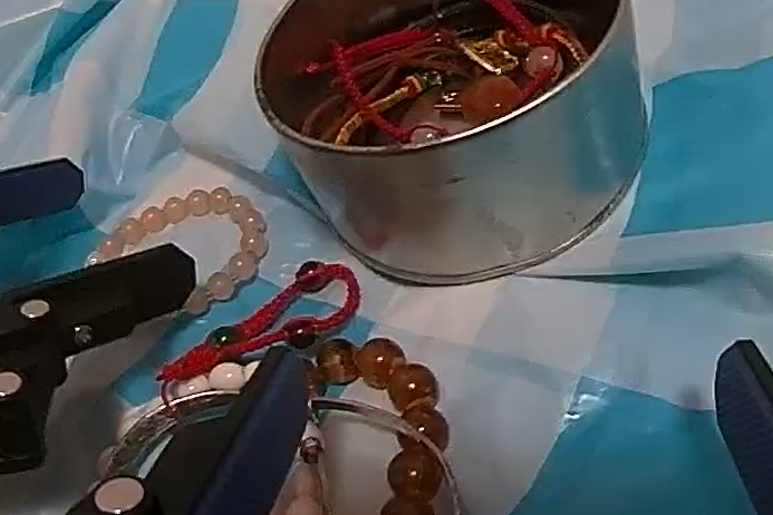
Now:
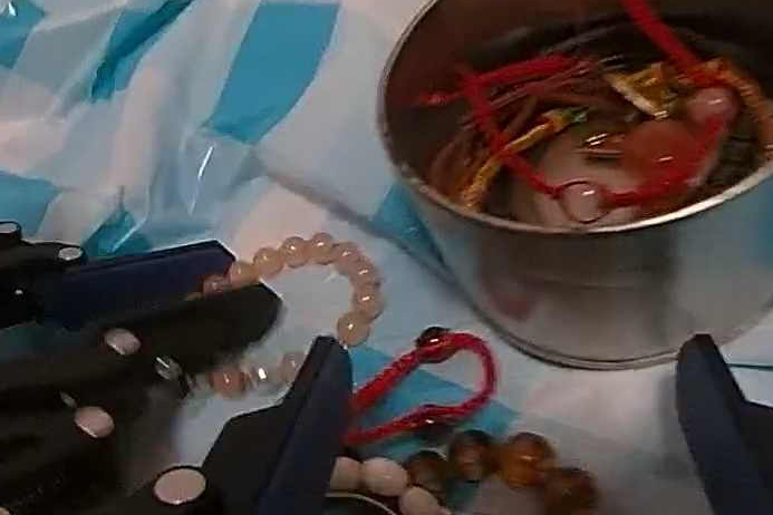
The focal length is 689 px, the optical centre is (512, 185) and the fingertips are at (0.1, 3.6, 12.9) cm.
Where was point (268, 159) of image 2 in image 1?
[182, 133]
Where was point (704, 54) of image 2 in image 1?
[540, 20]
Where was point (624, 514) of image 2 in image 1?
[459, 402]
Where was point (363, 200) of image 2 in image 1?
[254, 159]
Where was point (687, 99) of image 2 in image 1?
[523, 58]
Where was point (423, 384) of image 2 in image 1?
[301, 307]
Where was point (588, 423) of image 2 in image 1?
[432, 329]
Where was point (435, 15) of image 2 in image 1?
out of view
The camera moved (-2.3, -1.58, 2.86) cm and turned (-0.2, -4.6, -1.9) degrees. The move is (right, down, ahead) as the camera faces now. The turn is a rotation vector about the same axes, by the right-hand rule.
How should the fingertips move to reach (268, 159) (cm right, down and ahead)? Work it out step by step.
Same point in image 1: (182, 133)
Lens distortion: too large to triangulate
Depth ≈ 21.0 cm
Right of the camera ≈ -7.8 cm
Down from the camera ≈ -0.8 cm
From the fingertips = (right, down, depth) − fingertips = (-7.8, -0.8, 21.0) − (0.1, 3.6, 12.9) = (-7.9, -4.4, 8.1) cm
Between the fingers? no
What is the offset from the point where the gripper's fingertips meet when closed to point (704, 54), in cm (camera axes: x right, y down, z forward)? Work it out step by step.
Same point in image 1: (540, 20)
Lens distortion: small
Corrected for the turn = (540, 20) rotated by (0.2, 4.6, 1.9) degrees = (601, 18)
Shift in x = 601 − 704 = -103 px
Pixels from centre = 601 − 512 = 89 px
Depth = (focal length × move right − pixels from centre × move ahead) ÷ shift = (689 × (-2.3) − 89 × 2.86) ÷ (-103) = (-1584.7 − 254.54) ÷ (-103) = -1839.24 ÷ (-103) = 17.9 cm
Right of the camera ≈ 5.2 cm
Down from the camera ≈ -3.6 cm
From the fingertips = (right, down, depth) − fingertips = (5.2, -3.6, 17.9) − (0.1, 3.6, 12.9) = (5.1, -7.2, 5.0) cm
Between the fingers? no
